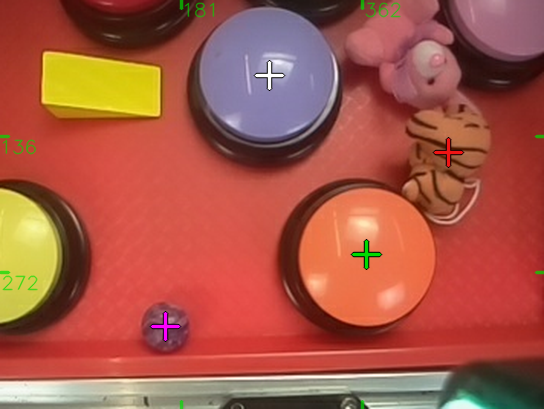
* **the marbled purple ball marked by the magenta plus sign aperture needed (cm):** 2.4
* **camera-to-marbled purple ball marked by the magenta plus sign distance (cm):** 26.2
